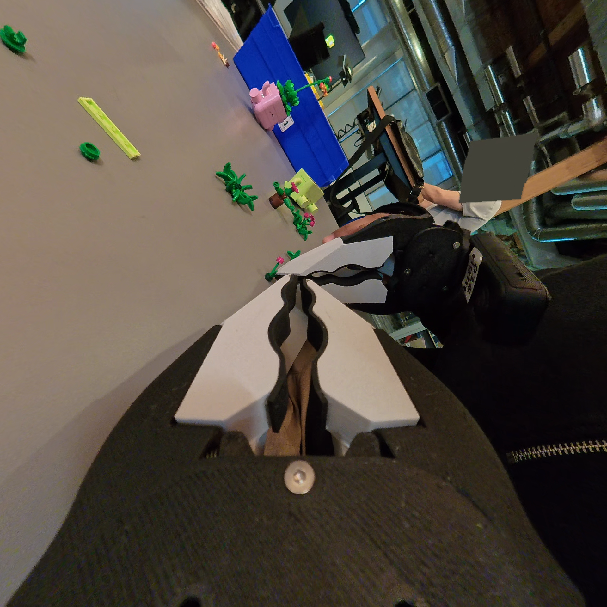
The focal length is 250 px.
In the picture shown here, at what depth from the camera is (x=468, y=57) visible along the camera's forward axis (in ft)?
12.119

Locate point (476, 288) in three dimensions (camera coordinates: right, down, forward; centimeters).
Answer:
(12.6, -1.1, 18.5)

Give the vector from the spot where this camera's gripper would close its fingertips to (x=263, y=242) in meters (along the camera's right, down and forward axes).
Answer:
(-0.041, -0.047, 0.103)

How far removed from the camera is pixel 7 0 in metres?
0.122

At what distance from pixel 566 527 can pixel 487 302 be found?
0.133m

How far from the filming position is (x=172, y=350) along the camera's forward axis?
0.119m

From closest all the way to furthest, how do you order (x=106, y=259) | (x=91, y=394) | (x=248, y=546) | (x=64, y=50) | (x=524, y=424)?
(x=248, y=546), (x=91, y=394), (x=106, y=259), (x=64, y=50), (x=524, y=424)

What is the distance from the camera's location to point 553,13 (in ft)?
8.973

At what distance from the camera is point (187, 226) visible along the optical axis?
0.166 meters

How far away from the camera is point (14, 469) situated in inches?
2.59

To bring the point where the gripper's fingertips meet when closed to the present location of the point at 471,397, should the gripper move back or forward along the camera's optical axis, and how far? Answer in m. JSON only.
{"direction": "forward", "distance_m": 0.069}

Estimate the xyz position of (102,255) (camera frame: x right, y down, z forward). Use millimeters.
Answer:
(-87, -21, 110)

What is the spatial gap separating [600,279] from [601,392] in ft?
0.325

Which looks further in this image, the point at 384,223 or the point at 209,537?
the point at 384,223

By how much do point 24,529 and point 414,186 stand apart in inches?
75.21

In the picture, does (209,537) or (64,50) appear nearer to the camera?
(209,537)

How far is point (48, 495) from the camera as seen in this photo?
0.069 m

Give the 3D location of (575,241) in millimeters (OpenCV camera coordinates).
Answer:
(3598, -822, 3368)

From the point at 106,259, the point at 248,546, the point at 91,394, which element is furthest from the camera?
the point at 106,259

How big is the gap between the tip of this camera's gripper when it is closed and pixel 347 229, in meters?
0.107

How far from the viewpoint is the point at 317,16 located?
484.5 centimetres

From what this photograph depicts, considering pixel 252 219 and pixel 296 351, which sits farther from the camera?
pixel 252 219

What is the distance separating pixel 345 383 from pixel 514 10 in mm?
5497

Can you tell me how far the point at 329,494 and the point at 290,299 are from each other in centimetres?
7.5

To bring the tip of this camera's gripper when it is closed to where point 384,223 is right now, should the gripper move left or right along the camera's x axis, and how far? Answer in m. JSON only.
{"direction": "right", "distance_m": 0.063}

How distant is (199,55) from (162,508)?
1.554 ft

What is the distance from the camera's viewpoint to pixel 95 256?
0.107 metres
